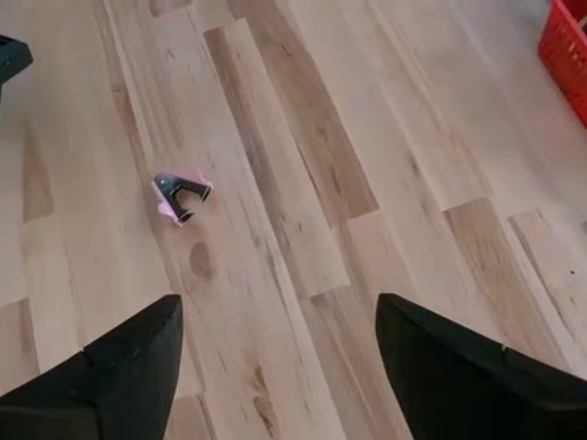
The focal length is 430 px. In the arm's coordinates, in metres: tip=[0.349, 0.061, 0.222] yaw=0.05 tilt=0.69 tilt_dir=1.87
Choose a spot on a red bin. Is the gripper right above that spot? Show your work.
Red bin: pixel (574, 66)
Spot straight below the gripper: (321, 350)
Error right in the image ≈ 0.205 m
Error up in the image ≈ 0.208 m
Image right, in the arm's axes = (cos(yaw), sin(yaw)) = (cos(0.05), sin(0.05)) = (0.999, 0.050)
Image up, in the arm's axes = (-sin(yaw), cos(yaw)) = (-0.050, 0.999)
Move = error right · image right + error up · image up = 0.205 · (0.999, 0.050) + 0.208 · (-0.050, 0.999) = (0.194, 0.218) m
Goal = tip + move = (0.349, 0.061) + (0.194, 0.218) = (0.543, 0.279) m
Distance to move = √(0.194² + 0.218²) = 0.292 m
Lined up (within 0.02 m)? 0.292 ≥ 0.02, so no
